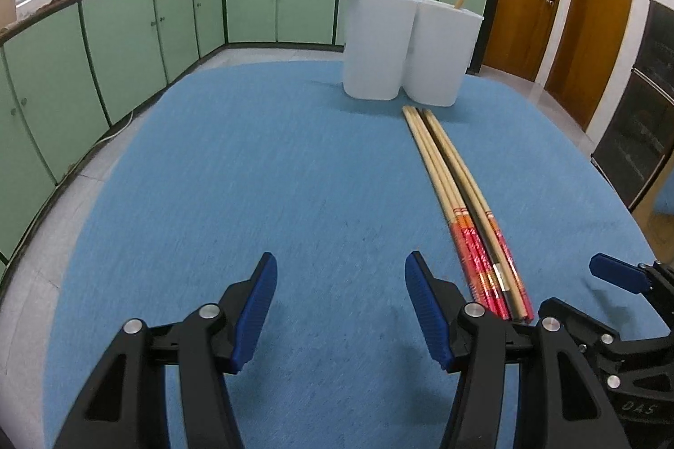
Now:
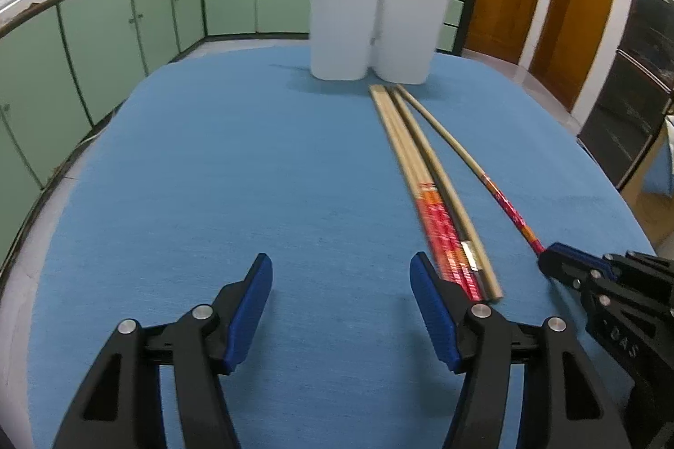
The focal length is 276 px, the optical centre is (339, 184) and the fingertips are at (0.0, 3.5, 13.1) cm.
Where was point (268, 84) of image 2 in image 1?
[300, 100]
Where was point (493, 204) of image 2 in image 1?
[519, 229]
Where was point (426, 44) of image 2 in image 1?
[457, 68]
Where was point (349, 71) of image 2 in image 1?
[382, 91]
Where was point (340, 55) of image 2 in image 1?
[374, 75]
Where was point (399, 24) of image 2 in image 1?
[433, 46]
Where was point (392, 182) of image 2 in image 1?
[426, 205]
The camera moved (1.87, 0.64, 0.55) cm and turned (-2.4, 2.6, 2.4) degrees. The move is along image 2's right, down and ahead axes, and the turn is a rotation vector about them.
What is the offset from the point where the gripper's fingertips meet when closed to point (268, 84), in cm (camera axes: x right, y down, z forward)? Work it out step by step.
In image 1: (300, 100)
Lens distortion: too large to triangulate
Depth by eye ≈ 28.2 cm
Right of the camera ≈ -7.9 cm
Down from the camera ≈ -11.0 cm
From the fingertips = (right, down, depth) - fingertips = (-7.9, -11.0, 28.2) - (0.0, 3.5, 13.1) = (-7.9, -14.5, 15.1) cm
Would closing now pinch that exact spot? no
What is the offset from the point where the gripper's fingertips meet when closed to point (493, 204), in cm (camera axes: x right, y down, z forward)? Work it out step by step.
In image 1: (519, 229)
Lens distortion: too large to triangulate
Depth by eye ≈ 18.7 cm
Right of the camera ≈ 11.8 cm
Down from the camera ≈ 1.5 cm
From the fingertips = (right, down, depth) - fingertips = (11.8, 1.5, 18.7) - (0.0, 3.5, 13.1) = (11.8, -2.0, 5.6) cm
Would closing now pinch that exact spot? no
